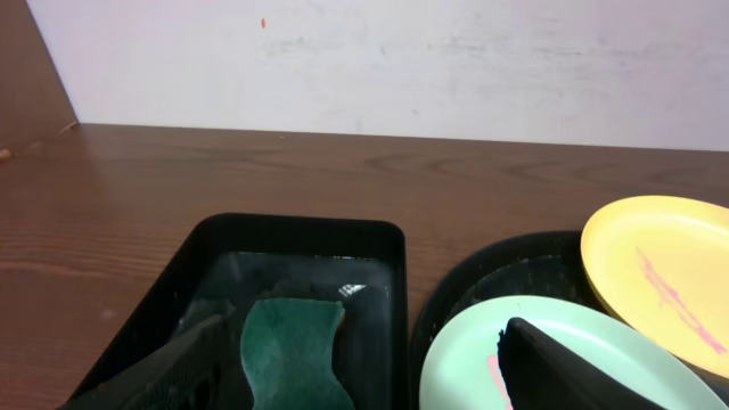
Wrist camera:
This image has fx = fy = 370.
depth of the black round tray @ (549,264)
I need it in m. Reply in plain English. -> 0.351 m from the camera.
